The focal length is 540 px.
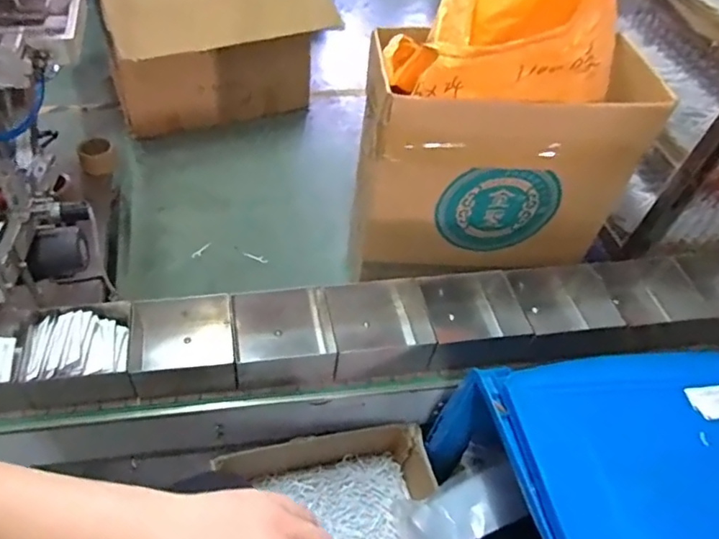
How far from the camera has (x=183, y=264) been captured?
140.2cm

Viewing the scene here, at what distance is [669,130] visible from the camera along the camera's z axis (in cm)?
123.8

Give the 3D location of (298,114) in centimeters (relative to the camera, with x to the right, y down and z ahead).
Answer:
(-22.3, -53.6, 191.6)

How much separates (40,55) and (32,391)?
0.59 m

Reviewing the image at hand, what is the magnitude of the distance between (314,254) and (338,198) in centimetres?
27.3

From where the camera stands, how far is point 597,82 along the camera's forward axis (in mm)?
948

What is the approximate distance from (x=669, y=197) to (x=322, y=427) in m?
0.86

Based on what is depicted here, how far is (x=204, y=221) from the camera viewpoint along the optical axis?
4.934ft

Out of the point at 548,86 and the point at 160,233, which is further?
the point at 160,233

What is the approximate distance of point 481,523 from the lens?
83.4cm

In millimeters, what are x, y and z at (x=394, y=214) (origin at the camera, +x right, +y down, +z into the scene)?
(63, -109, 1133)

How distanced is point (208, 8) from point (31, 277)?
37.91 inches

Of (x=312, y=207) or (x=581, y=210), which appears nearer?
(x=581, y=210)

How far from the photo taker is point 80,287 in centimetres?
109.7

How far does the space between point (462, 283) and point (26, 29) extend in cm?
90.7

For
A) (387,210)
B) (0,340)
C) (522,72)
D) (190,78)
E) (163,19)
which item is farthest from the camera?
(190,78)

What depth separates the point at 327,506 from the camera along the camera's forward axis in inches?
38.36

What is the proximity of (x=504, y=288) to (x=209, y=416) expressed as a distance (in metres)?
0.54

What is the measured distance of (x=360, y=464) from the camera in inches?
40.49

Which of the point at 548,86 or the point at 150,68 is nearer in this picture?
the point at 548,86

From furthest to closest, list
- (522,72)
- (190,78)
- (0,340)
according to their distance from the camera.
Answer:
(190,78) > (522,72) > (0,340)

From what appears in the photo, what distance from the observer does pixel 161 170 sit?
157.2 centimetres

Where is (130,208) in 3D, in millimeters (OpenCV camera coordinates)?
(-657, -175, 1491)
